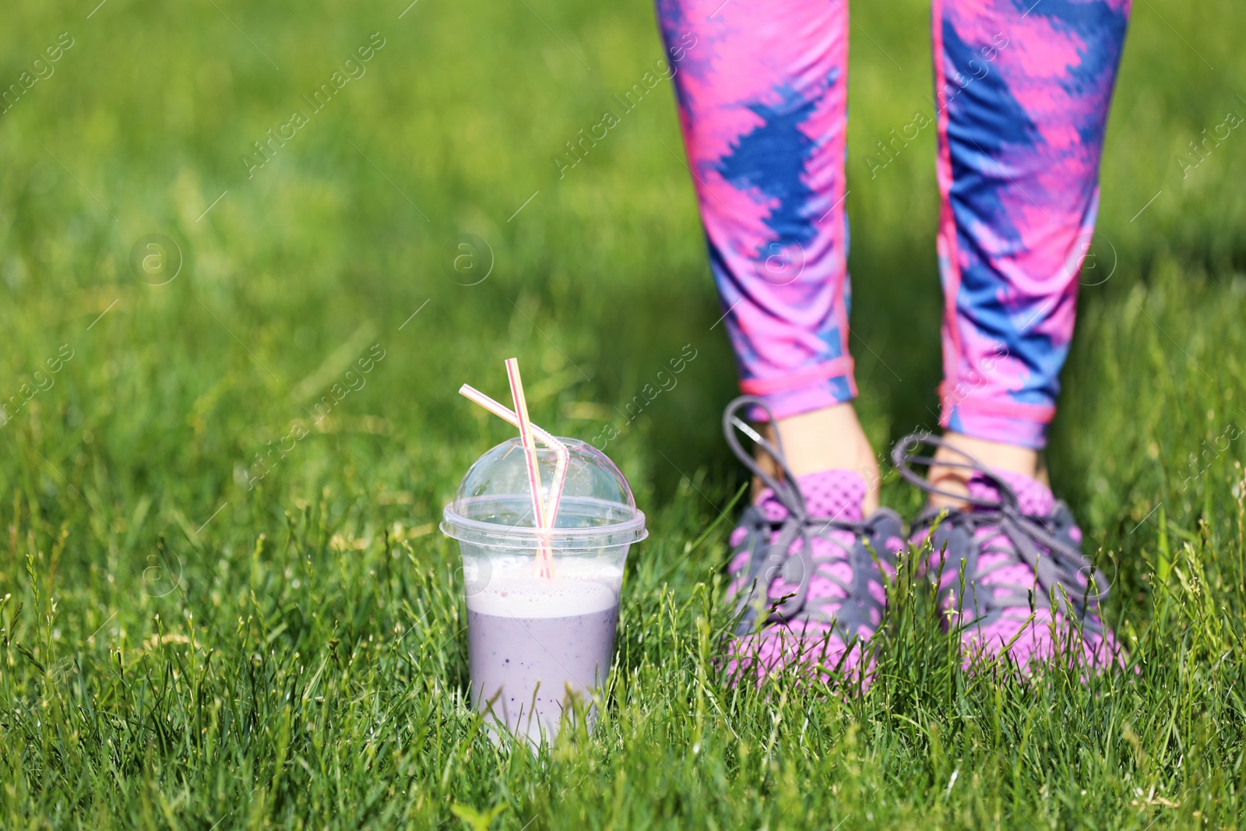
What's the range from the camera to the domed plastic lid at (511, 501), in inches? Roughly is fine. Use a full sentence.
Relative to the camera, the domed plastic lid at (511, 501) sits at a depth of 34 inches.
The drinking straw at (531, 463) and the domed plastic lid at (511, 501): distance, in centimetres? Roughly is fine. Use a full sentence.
The domed plastic lid at (511, 501) lies at a distance from the drinking straw at (531, 463) of about 4 centimetres.
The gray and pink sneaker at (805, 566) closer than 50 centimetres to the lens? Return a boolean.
False
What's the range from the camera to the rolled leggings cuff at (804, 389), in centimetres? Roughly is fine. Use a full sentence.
The camera is separated from the rolled leggings cuff at (804, 389) by 99 centimetres.
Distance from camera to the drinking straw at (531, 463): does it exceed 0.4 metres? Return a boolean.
True
